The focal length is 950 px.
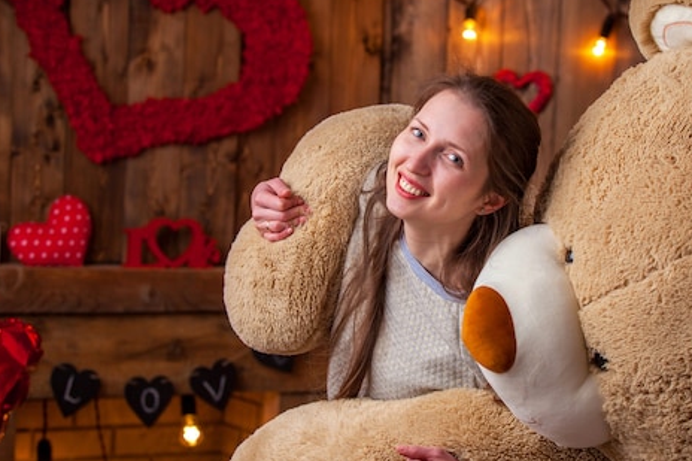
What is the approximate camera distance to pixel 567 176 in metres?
1.02

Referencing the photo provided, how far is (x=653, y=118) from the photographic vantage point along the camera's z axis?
946mm

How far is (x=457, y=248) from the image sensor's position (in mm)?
1166

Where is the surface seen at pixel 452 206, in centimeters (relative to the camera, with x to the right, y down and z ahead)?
(12, -3, 110)

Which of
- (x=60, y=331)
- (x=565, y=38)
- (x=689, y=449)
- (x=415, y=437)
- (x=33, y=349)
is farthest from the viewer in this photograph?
(x=565, y=38)

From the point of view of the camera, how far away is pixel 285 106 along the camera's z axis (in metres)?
2.76

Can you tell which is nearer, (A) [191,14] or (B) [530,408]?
(B) [530,408]

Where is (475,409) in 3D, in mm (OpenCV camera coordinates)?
(144, 200, 1052)

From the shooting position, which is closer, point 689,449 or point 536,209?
point 689,449

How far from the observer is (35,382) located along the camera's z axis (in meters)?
2.35

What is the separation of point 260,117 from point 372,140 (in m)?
1.51

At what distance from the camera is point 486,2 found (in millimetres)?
2879

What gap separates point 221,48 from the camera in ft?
8.93

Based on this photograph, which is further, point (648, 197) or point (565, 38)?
point (565, 38)

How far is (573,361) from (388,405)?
0.92 ft

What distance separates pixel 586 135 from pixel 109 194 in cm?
187

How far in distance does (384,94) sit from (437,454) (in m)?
1.98

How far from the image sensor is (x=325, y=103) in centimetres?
283

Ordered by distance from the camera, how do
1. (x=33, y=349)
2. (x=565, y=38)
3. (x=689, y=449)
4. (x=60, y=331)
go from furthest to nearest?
(x=565, y=38) > (x=60, y=331) > (x=33, y=349) > (x=689, y=449)

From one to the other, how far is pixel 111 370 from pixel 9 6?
0.99 metres

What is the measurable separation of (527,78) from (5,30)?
4.85ft

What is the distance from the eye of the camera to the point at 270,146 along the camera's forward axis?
9.12 ft

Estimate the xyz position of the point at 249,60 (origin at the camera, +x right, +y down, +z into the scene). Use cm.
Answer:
(-27, -49, 272)
